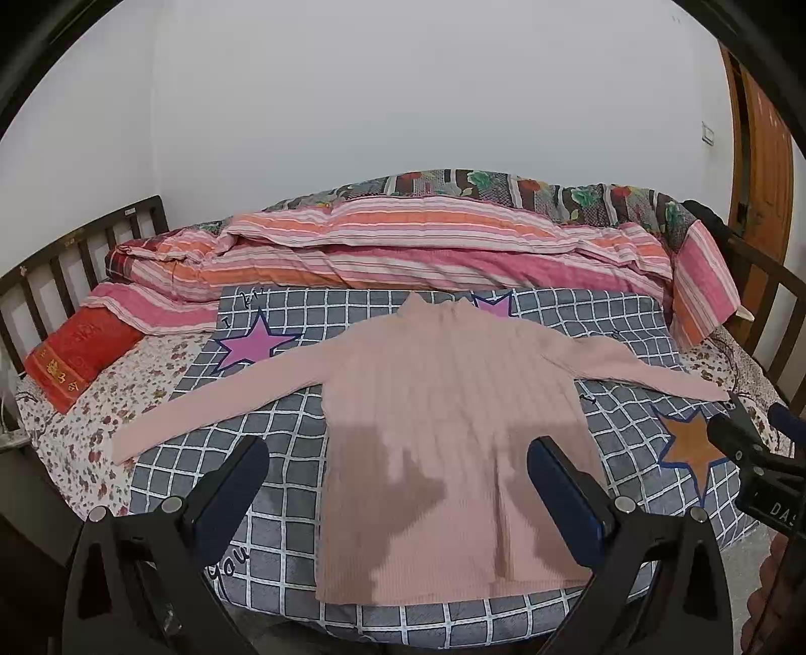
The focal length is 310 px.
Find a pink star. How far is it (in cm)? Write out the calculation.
Location: (499, 308)
Opposite edges: (476, 306), (510, 304)
Apparent span = √((510 - 476)² + (306 - 304)²) = 34 px
True span ≈ 6.7 cm
Distance = focal length · true span / apparent span = 310 · 6.7 / 34 = 61.1 cm
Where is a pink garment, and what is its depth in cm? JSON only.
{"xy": [438, 399], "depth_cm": 41.0}
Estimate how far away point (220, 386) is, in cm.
43.0
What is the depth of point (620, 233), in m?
0.571
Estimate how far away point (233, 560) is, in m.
0.238
